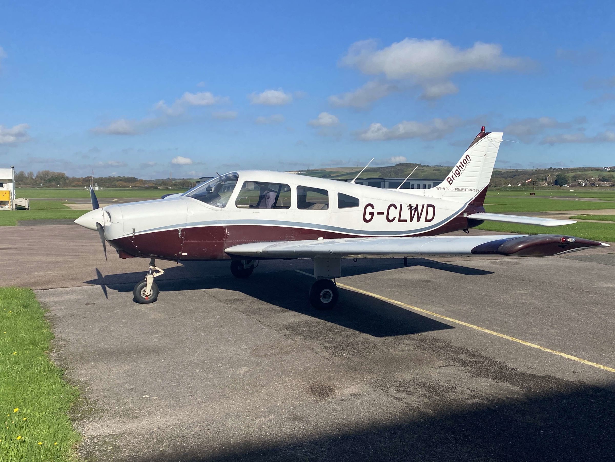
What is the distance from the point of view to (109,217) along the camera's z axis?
25.0 feet

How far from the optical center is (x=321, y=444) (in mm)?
3723

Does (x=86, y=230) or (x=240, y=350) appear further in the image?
(x=86, y=230)

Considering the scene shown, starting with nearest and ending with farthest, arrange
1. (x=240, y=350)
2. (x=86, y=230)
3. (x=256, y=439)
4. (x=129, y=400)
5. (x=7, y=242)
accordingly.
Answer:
(x=256, y=439) → (x=129, y=400) → (x=240, y=350) → (x=7, y=242) → (x=86, y=230)

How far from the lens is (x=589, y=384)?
4945 millimetres

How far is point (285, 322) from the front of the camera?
721 cm

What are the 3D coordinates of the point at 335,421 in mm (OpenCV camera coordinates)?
(249, 1715, 4117)

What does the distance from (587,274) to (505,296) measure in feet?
12.1

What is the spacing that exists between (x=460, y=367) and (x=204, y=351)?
3.19m

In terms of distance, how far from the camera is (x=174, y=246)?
26.3 ft

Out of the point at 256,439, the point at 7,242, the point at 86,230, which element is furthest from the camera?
the point at 86,230

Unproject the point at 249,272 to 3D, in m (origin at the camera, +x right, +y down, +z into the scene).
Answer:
(-1.37, 0.98, 10.75)

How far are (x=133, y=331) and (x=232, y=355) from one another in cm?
183

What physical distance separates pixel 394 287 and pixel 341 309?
2.11 meters

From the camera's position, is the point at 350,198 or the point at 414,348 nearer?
the point at 414,348

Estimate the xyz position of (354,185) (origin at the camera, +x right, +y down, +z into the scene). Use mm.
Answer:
(996, -969, 9664)

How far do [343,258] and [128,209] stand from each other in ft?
12.4

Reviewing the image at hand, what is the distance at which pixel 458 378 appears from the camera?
5.11m

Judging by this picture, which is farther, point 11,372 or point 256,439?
point 11,372

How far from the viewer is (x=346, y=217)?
9352mm

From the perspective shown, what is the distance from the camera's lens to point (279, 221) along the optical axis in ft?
28.7

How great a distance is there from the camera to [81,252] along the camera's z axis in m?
14.4

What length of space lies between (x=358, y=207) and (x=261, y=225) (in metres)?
2.15
